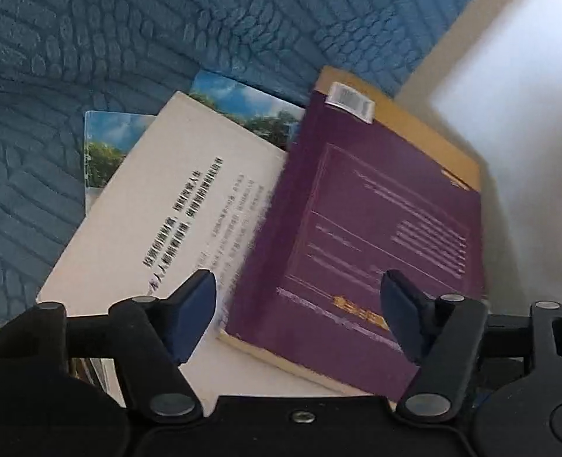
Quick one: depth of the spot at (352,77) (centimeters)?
28.5
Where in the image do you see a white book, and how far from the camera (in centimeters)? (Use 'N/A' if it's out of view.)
(164,214), 20.3 cm
